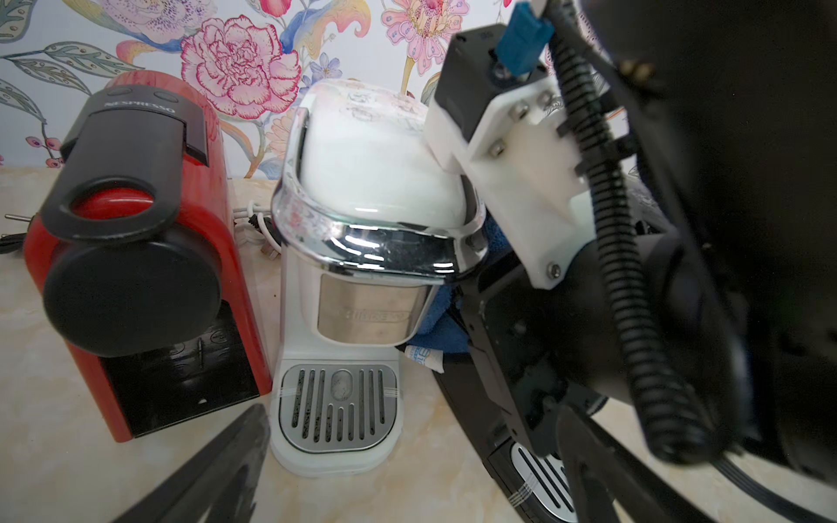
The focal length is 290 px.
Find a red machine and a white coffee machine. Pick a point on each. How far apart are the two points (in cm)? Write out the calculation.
Red machine: pixel (135, 264), depth ≈ 12.7 cm
White coffee machine: pixel (379, 220), depth ≈ 11.1 cm
Difference in the image plane ≈ 10.9 cm
Depth difference = 12.7 − 11.1 = 1.6 cm
Straight-line distance = √(difference in the image plane² + depth difference²) = √(10.9² + 1.6²) = 11.0 cm
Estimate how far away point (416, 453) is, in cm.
26.6
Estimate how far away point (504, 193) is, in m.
0.106
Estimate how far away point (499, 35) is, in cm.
10.6
